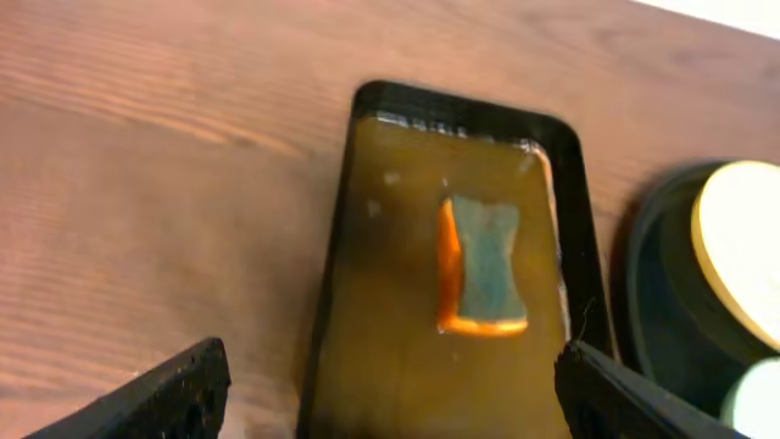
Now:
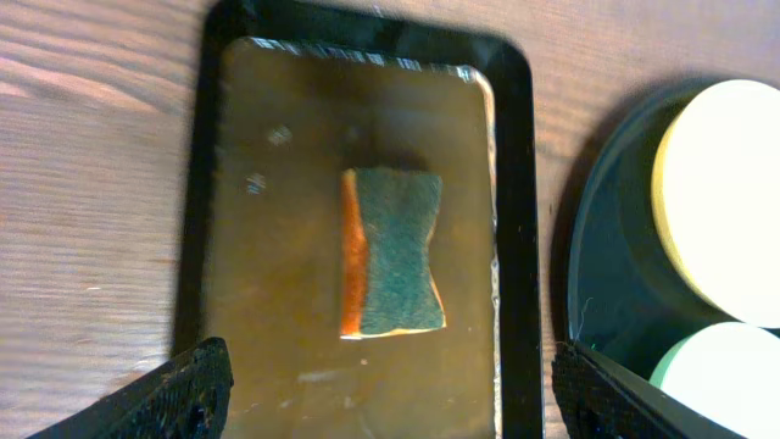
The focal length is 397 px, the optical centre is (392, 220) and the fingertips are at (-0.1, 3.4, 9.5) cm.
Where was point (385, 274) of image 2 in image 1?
[477, 273]
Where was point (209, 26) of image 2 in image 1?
[353, 104]
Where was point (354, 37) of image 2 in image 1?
[447, 116]
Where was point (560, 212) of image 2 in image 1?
[613, 257]
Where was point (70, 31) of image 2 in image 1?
[261, 108]
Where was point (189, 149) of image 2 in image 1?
[334, 182]
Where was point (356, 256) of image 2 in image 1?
[451, 263]
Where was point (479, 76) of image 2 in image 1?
[537, 146]
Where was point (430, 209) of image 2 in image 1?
[510, 229]
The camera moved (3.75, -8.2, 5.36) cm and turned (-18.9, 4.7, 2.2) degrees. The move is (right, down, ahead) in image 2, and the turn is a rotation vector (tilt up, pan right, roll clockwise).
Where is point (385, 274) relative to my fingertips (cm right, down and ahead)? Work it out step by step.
Match in image 1: (477, 273)
Lens distortion: small
Corrected for the turn = (477, 273) rotated by (18.9, -4.7, -2.2) degrees = (443, 138)
Shift in y = 138 - 274 = -136 px
Pixels from centre = 138 - 220 = -82 px
Depth = (focal length * move down - pixels from centre * move ahead) / shift = (397 * (-8.2) - (-82) * 5.36) / (-136) = (-3255.4 - (-439.52)) / (-136) = -2815.88 / (-136) = 20.7 cm
Right of the camera = (x - centre x) * depth / focal length = (385 - 392) * 20.7 / 397 = -0.4 cm
Down from the camera = (y - centre y) * depth / focal length = (274 - 220) * 20.7 / 397 = 2.8 cm
Offset = (right, down, depth) - fingertips = (-0.4, 2.8, 20.7) - (-0.1, 3.4, 9.5) = (-0.3, -0.6, 11.2) cm
Between the fingers? no
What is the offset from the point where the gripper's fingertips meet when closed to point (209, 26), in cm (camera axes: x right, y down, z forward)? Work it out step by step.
Match in image 1: (353, 104)
Lens distortion: small
Corrected for the turn = (353, 104) rotated by (18.9, -4.7, -2.2) degrees = (301, -60)
Shift in x = 301 - 209 = 92 px
Pixels from centre = 301 - 392 = -91 px
Depth = (focal length * move right - pixels from centre * move ahead) / shift = (397 * 3.75 - (-91) * 5.36) / 92 = (1488.75 - (-487.76)) / 92 = 1976.51 / 92 = 21.5 cm
Right of the camera: about -10.1 cm
Down from the camera: about -10.7 cm
Offset = (right, down, depth) - fingertips = (-10.1, -10.7, 21.5) - (-0.1, 3.4, 9.5) = (-10.0, -14.1, 12.0) cm
Between the fingers? no
